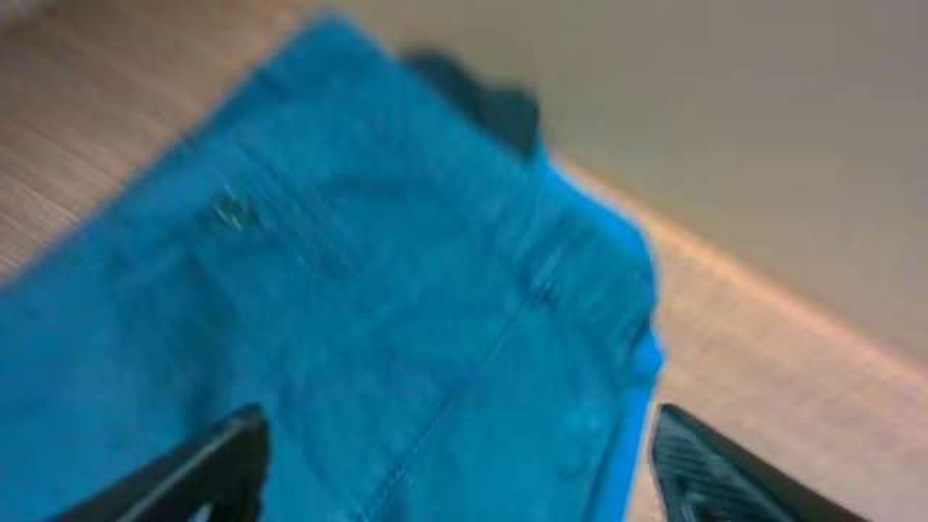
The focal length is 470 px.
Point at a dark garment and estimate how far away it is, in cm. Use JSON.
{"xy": [500, 109], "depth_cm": 28.2}
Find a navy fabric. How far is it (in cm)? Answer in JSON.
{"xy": [337, 270], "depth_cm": 22.2}
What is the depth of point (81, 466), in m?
0.176
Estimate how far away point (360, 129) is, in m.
0.256
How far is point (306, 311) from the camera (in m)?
0.213
